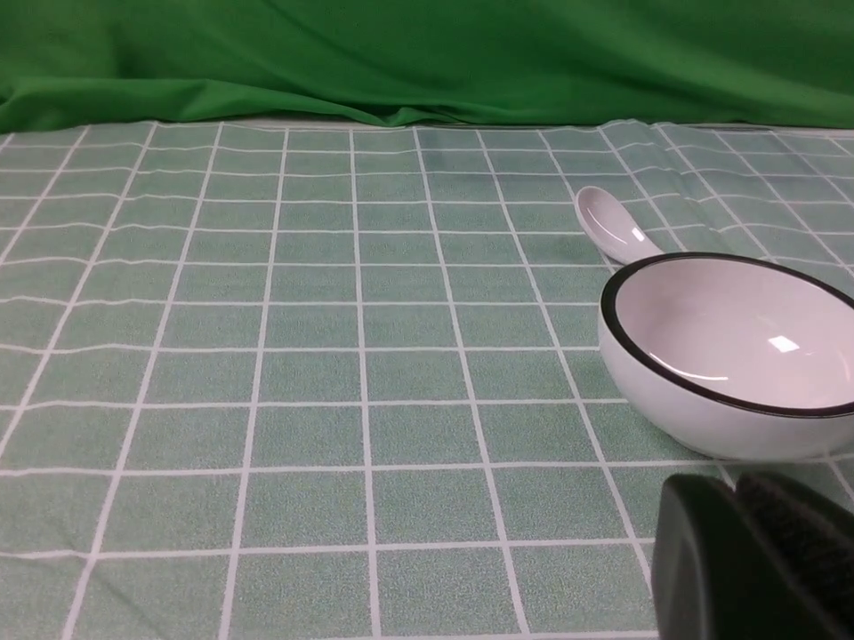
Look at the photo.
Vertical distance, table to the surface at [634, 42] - 6.0 centimetres
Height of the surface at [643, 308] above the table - 3.9 centimetres
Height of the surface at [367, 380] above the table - 0.0 centimetres
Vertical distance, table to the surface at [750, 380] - 1.9 centimetres
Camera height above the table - 23.5 centimetres
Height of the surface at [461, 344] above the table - 0.0 centimetres
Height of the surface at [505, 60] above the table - 4.3 centimetres
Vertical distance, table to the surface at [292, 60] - 3.8 centimetres
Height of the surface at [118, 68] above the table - 2.4 centimetres
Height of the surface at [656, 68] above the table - 4.2 centimetres
